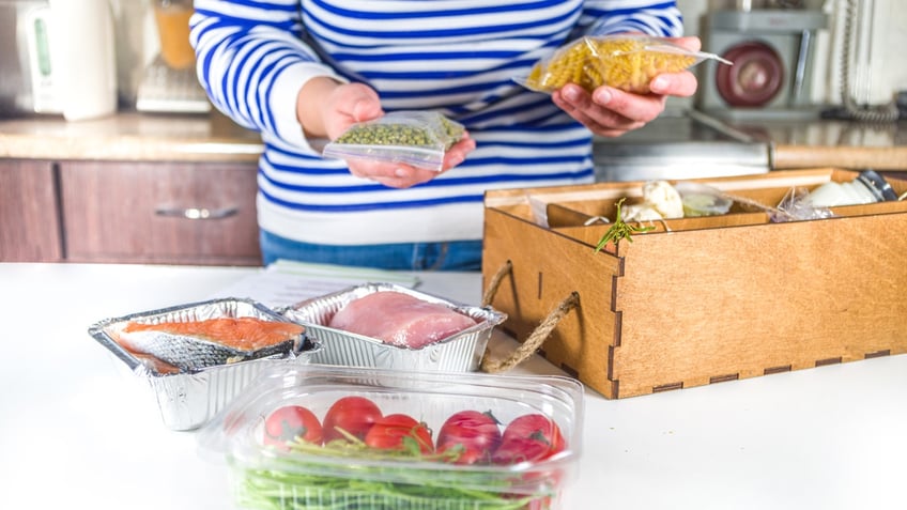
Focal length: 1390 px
Which object, the plastic bag of green mung beans near (399, 139) or the foil tray near (204, 382), has more distance to the camera?
Options: the foil tray | the plastic bag of green mung beans
the plastic bag of green mung beans
Which is closer to where the photo was taken from, the raw pork fillet near (400, 319) or the clear plastic bag of pasta near (612, 62)?
Options: the clear plastic bag of pasta | the raw pork fillet
the raw pork fillet
Tell me how far into the scene the salmon fillet near (228, 331) sits, measured from the camera.
Options: 107.0cm | 182.5cm
107.0cm
The clear plastic bag of pasta near (612, 62), length end to end?
Options: 31.3cm | 45.9cm | 21.3cm
21.3cm
